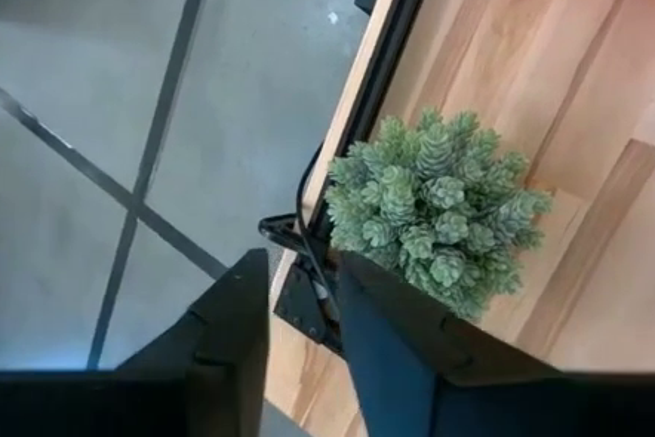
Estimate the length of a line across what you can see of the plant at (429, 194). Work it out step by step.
Physical size ≈ 13.7 cm
Endpoints: (349, 150), (527, 248)
Apparent size = √((527 − 349)² + (248 − 150)²) = 203 px
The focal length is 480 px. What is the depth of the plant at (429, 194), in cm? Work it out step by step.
Depth = focal length × physical size ÷ apparent size = 480 × 13.7 ÷ 203 = 32.4 cm
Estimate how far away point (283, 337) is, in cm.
52.5
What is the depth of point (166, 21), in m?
1.78
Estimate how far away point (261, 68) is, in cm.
153.9
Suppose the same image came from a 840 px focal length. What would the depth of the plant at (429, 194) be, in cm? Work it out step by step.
Depth = focal length × physical size ÷ apparent size = 840 × 13.7 ÷ 203 = 56.7 cm
